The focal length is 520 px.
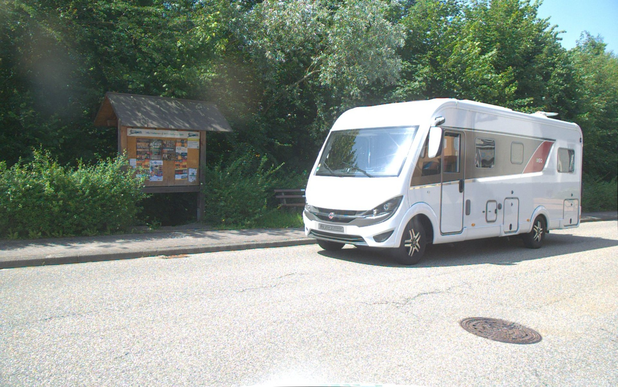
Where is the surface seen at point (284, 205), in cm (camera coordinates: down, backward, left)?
(38, -1385, 79)

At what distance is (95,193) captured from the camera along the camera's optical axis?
915 cm

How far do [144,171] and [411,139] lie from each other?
5.82 m

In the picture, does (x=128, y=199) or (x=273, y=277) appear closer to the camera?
(x=273, y=277)

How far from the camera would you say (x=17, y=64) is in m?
10.3

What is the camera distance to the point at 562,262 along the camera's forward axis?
9.32m

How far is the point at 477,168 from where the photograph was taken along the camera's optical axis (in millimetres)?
9361

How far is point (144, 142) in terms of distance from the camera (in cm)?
1100

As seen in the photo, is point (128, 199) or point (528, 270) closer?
point (528, 270)

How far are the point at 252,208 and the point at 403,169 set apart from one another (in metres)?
3.57

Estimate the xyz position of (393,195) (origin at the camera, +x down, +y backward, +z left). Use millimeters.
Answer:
(75, -8570, -1310)

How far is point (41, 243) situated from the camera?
8428 mm

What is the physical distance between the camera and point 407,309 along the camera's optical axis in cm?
588

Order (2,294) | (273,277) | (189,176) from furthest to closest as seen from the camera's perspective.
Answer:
1. (189,176)
2. (273,277)
3. (2,294)

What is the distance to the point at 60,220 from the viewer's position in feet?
28.9

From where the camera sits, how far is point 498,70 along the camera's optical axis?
2028 cm

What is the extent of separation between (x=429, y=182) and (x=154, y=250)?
4.61m

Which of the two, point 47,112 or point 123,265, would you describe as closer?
point 123,265

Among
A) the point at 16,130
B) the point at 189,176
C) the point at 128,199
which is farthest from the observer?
the point at 189,176

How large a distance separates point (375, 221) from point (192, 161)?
5.05 m

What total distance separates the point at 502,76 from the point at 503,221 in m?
11.0

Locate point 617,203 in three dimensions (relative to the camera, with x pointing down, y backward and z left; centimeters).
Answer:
(62, -2656, -1552)

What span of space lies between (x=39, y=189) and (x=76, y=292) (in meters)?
3.47
